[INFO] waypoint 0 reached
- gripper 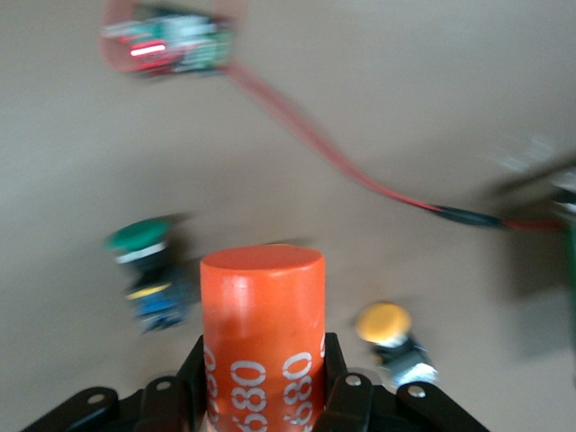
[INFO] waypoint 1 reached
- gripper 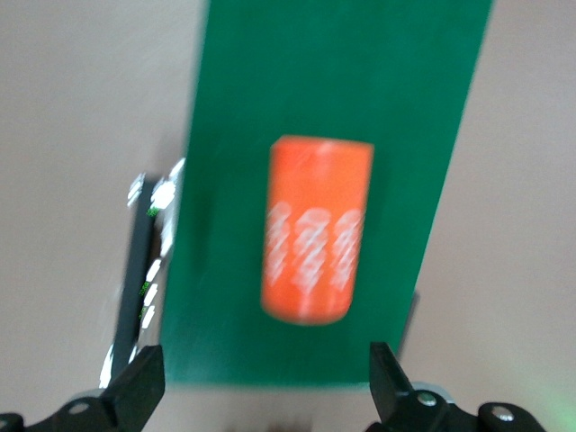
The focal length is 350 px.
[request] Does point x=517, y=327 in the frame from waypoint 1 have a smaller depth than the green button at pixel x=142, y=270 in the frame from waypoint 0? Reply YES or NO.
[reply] NO
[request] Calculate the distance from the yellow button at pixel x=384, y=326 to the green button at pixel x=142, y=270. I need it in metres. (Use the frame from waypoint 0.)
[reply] about 0.191 metres
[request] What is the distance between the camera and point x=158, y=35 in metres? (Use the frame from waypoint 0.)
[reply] about 0.214 metres
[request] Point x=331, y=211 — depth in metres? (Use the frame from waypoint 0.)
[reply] about 0.270 metres
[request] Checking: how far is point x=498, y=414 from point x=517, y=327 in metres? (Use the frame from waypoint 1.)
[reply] about 0.297 metres
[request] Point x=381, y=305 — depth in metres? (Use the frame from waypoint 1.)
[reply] about 0.217 metres
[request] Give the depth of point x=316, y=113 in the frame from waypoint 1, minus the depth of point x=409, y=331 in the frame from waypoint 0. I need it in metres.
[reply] -0.129 metres
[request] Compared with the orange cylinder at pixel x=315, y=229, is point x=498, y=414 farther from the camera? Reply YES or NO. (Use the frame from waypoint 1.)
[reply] NO
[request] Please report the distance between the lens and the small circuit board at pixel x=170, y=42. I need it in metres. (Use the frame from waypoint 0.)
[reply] about 0.215 metres
